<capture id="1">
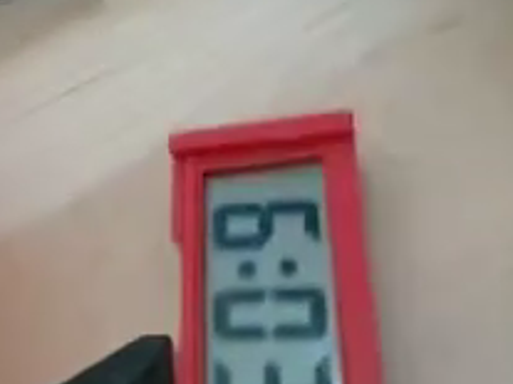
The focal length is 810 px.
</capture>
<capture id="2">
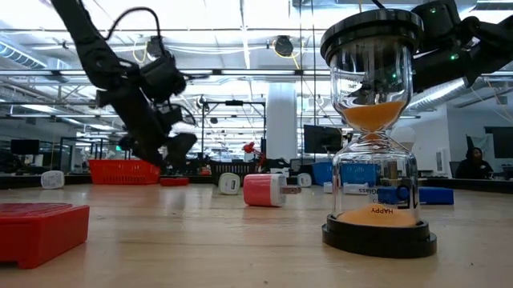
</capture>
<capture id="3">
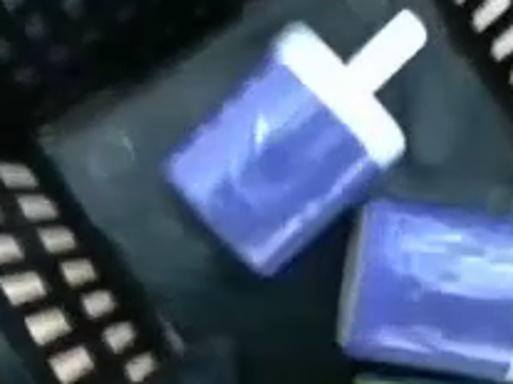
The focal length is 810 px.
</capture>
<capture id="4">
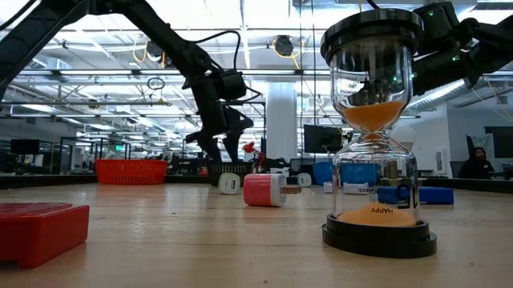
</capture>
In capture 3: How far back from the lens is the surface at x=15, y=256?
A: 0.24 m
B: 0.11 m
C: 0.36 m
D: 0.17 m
B
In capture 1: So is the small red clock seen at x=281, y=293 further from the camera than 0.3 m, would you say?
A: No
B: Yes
A
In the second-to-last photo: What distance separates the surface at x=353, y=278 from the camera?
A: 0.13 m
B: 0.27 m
A
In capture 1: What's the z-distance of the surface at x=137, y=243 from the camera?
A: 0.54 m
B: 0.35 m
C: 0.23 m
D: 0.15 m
D
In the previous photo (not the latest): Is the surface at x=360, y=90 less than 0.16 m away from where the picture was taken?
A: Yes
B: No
A
